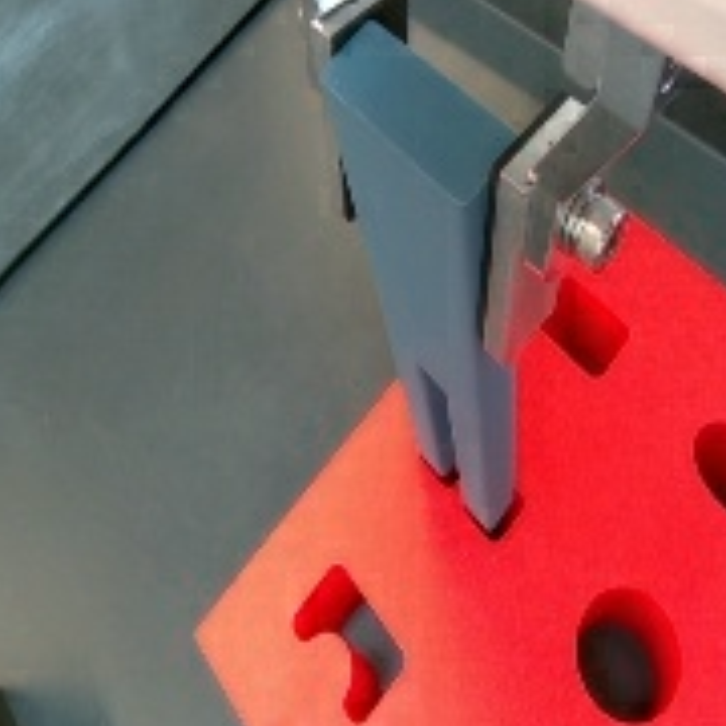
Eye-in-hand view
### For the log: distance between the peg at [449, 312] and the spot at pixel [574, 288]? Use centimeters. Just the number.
15.7

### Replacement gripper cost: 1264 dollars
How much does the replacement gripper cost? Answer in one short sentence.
The replacement gripper costs 1264 dollars.

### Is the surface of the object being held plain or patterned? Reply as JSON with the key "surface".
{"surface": "plain"}

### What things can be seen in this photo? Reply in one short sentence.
A blue two-pronged block, metal gripper jaws, a red board with holes and a grey surface are in view.

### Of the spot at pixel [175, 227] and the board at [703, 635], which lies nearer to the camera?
board at [703, 635]

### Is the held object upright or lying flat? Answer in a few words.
Roughly upright

